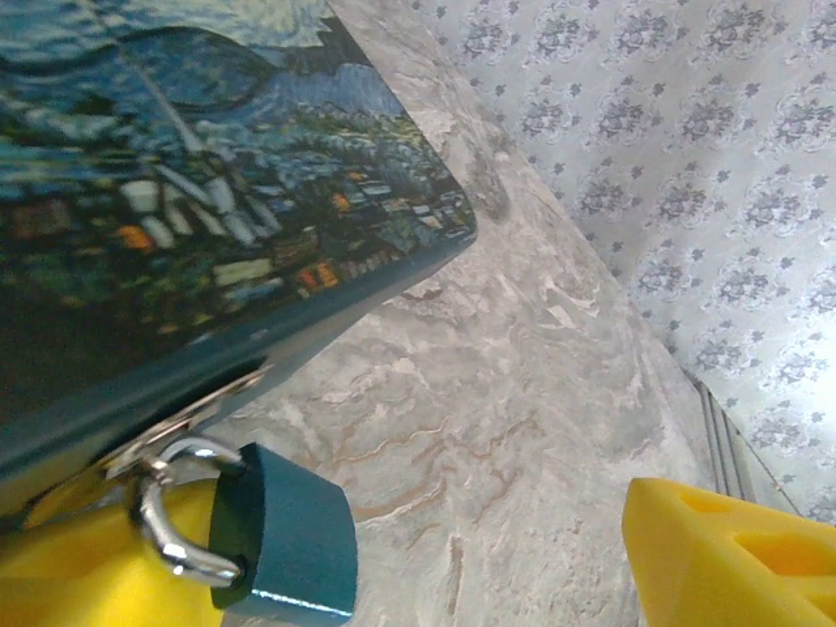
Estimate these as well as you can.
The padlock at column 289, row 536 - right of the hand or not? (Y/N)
N

